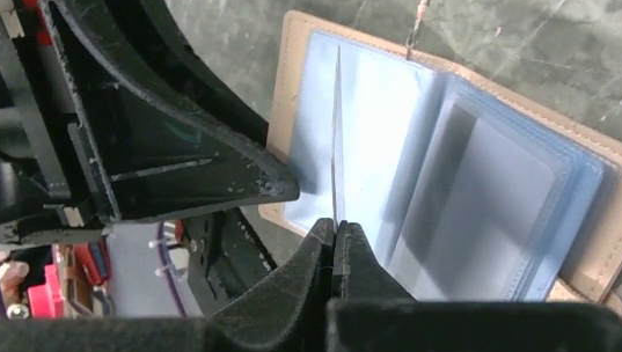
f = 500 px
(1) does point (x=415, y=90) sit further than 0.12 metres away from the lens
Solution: Yes
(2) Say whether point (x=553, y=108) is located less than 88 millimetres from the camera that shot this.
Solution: No
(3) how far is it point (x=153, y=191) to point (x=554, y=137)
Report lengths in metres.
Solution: 0.173 metres
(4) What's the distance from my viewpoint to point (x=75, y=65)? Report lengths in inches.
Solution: 8.1 inches
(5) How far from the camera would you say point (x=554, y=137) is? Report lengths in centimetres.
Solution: 13.9 centimetres
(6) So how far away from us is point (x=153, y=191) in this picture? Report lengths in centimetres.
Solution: 23.7 centimetres
